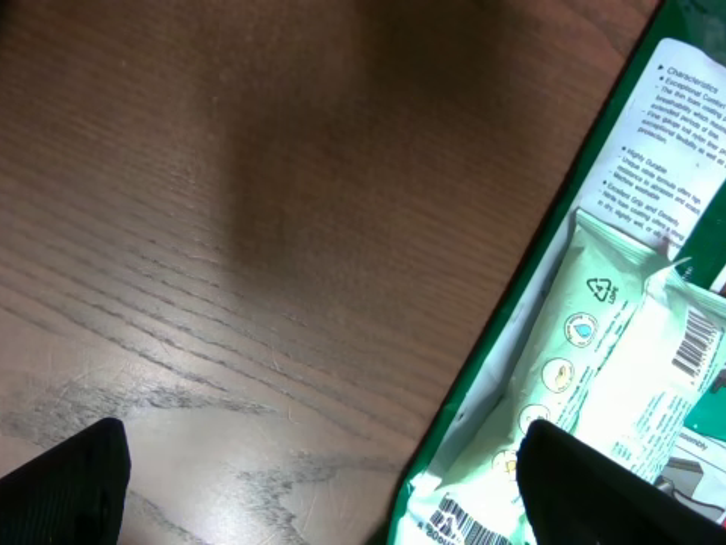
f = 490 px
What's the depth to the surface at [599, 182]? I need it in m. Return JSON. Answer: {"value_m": 0.206}
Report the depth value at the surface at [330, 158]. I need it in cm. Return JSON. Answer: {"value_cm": 19.4}
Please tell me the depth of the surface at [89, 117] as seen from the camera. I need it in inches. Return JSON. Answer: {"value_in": 6.9}
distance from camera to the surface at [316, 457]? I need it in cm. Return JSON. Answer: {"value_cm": 20.9}
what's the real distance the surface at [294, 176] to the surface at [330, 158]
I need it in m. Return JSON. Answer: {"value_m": 0.016}
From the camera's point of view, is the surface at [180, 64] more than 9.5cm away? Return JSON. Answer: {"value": true}
